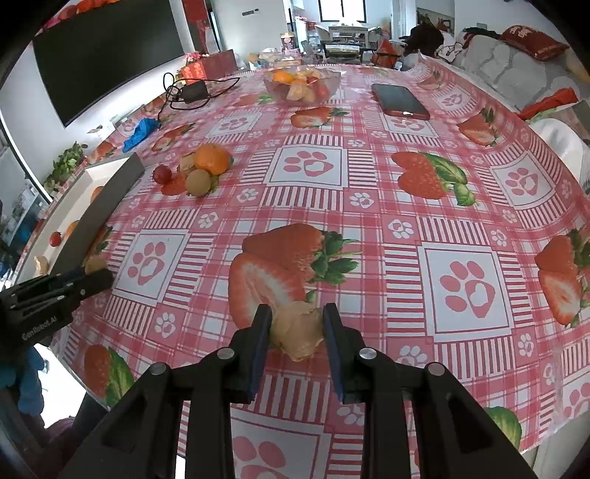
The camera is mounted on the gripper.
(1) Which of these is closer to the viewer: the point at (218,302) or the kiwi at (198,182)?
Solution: point at (218,302)
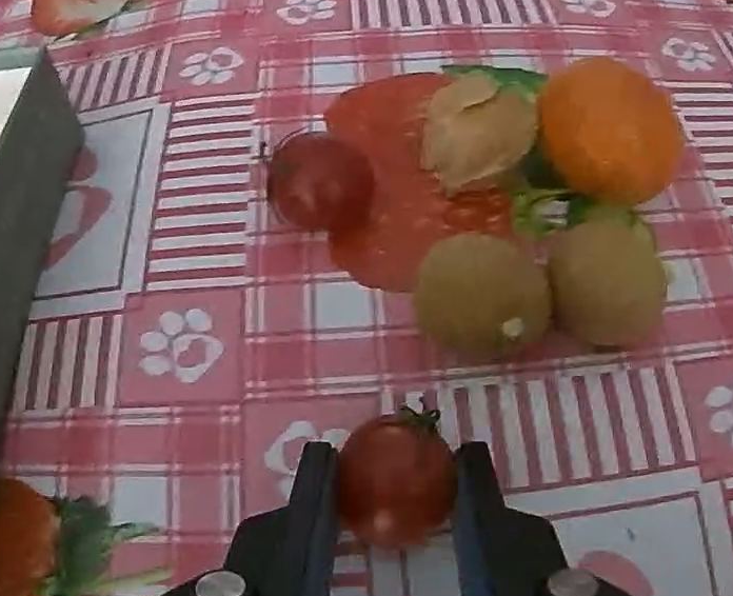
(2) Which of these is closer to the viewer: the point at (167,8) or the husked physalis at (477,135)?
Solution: husked physalis at (477,135)
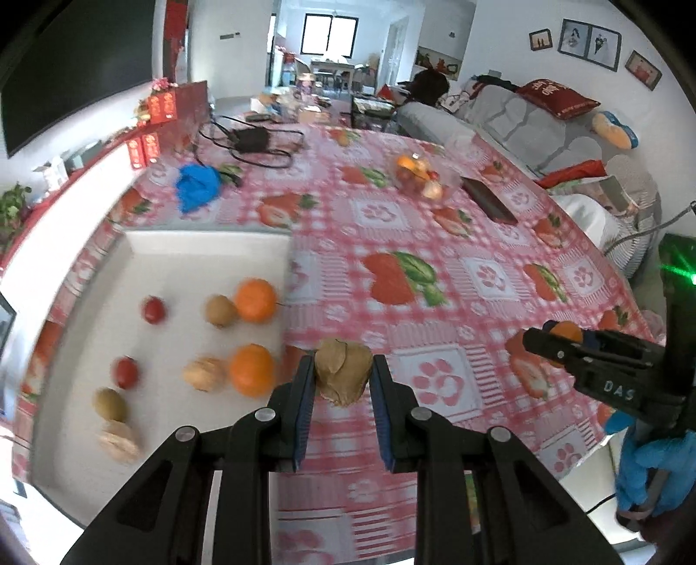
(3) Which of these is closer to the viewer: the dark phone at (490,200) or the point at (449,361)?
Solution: point at (449,361)
